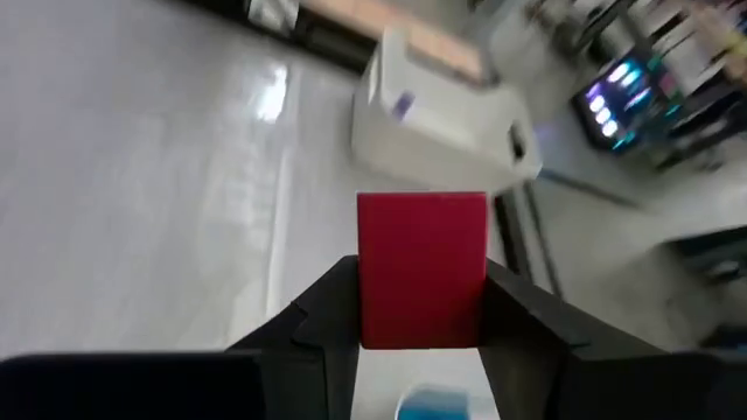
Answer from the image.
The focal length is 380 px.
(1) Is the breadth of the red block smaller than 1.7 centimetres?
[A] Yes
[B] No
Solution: B
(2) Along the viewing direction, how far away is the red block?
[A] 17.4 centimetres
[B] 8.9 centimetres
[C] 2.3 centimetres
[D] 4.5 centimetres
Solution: B
